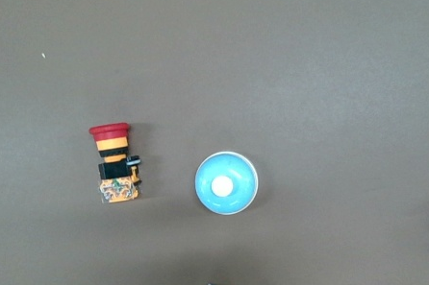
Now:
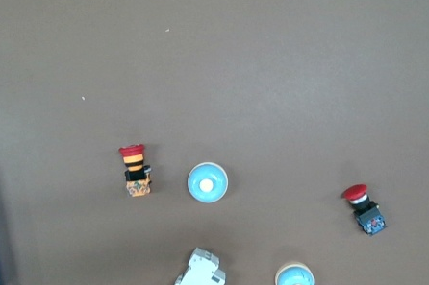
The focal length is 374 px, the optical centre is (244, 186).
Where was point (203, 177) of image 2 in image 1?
[218, 173]
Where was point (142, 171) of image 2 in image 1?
[124, 163]
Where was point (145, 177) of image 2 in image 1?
[130, 172]
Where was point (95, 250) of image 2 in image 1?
[60, 284]
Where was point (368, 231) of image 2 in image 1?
out of view
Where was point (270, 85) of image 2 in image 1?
[327, 28]
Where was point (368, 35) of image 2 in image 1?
out of view
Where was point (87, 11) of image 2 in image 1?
out of view
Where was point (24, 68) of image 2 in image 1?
out of view
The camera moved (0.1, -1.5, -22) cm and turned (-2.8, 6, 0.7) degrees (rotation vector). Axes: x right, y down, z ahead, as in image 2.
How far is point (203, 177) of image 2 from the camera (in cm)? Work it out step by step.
In image 1: (218, 173)
Lens distortion: small
With the camera's turn undone = (218, 173) rotated by (2.8, -6, -0.7) degrees = (178, 155)
Parallax in x = 178 − 203 = -25 px
Pixels from centre = 178 − 244 = -66 px
Depth = (focal length × move right − pixels from centre × move ahead) ÷ parallax = (374 × 0.1 − (-66) × (-22)) ÷ (-25) = (37.4 − 1452) ÷ (-25) = -1414.6 ÷ (-25) = 56.6 cm
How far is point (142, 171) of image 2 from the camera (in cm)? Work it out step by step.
In image 1: (124, 163)
Lens distortion: small
With the camera's turn undone = (124, 163) rotated by (2.8, -6, -0.7) degrees = (78, 145)
Parallax in x = 78 − 142 = -64 px
Pixels from centre = 78 − 244 = -166 px
Depth = (focal length × move right − pixels from centre × move ahead) ÷ parallax = (374 × 0.1 − (-166) × (-22)) ÷ (-64) = (37.4 − 3652) ÷ (-64) = -3614.6 ÷ (-64) = 56.5 cm
